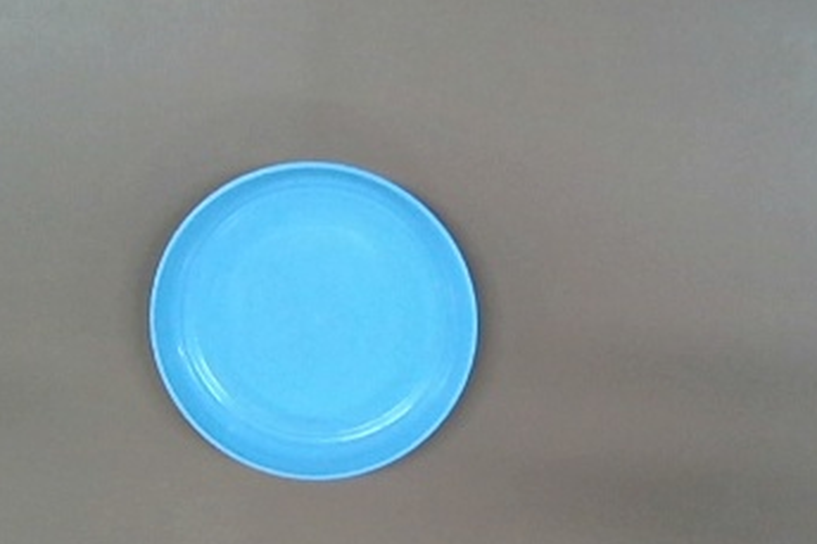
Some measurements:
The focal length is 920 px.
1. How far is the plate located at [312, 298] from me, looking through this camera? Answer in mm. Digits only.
572
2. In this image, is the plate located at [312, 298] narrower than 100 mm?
nope
